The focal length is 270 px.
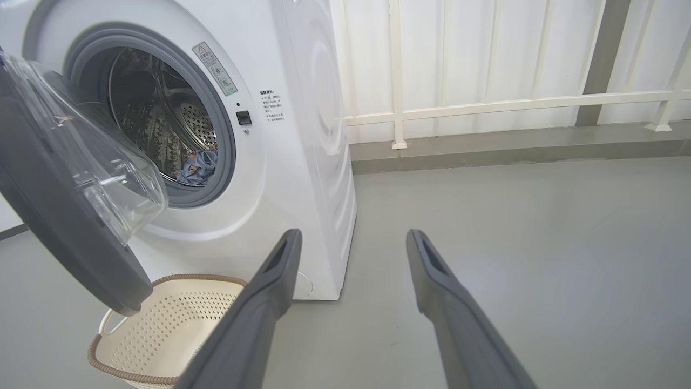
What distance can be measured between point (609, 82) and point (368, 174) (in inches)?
40.53

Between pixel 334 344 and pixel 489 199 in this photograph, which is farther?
pixel 489 199

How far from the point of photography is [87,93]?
0.459 m

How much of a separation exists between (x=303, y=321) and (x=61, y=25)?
679mm

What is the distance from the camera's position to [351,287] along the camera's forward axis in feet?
2.165

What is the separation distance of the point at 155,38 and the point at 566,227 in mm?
1010

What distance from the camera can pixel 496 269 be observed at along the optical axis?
0.644m

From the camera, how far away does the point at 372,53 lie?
3.663ft

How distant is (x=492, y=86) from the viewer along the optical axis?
1.092 m

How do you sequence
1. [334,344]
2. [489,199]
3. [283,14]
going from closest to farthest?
[283,14]
[334,344]
[489,199]

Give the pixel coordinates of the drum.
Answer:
(189,116)

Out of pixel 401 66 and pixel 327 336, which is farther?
pixel 401 66

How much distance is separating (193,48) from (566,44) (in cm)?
126.8

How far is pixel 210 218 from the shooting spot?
0.552 meters

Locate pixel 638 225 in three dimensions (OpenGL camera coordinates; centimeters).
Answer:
(79.3, -9.7, -68.8)

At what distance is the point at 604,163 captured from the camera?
101.1 centimetres

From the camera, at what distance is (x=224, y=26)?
13.76 inches

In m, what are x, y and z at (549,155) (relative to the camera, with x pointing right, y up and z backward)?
(0.849, 0.141, -1.098)
